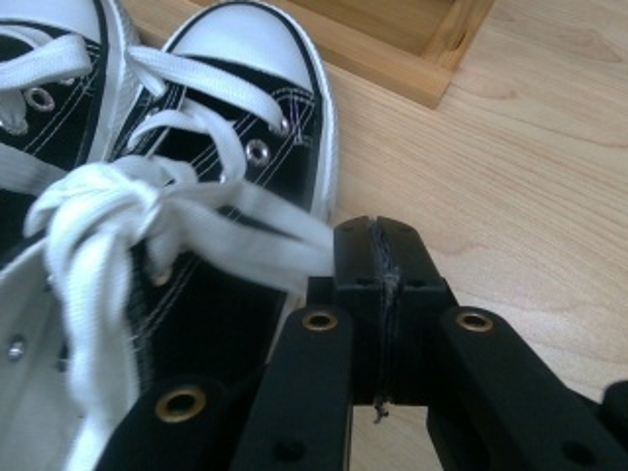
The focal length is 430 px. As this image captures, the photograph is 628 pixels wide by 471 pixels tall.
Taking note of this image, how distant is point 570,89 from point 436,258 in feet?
0.448

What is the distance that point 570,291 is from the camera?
0.186 m

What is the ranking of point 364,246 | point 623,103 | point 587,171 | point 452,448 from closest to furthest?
point 452,448 < point 364,246 < point 587,171 < point 623,103

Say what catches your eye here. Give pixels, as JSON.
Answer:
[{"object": "loose white lace", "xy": [210, 220]}]

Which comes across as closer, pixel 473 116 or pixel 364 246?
pixel 364 246

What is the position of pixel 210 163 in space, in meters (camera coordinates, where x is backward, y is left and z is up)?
(-0.154, 0.037, 0.026)

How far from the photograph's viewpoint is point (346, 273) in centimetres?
8.5

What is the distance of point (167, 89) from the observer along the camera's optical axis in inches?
6.61

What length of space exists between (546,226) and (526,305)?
0.042 metres

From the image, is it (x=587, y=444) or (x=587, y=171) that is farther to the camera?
(x=587, y=171)

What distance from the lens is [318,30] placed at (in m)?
0.233

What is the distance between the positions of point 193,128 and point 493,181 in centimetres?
14.3

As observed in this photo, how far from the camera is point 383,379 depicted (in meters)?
0.081

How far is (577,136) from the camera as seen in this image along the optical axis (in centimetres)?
22.1

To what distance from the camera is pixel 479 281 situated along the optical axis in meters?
0.186

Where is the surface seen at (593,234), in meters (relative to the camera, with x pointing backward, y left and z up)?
(-0.198, -0.134, 0.000)

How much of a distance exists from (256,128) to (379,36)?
0.400 feet

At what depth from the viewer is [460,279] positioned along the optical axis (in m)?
0.186
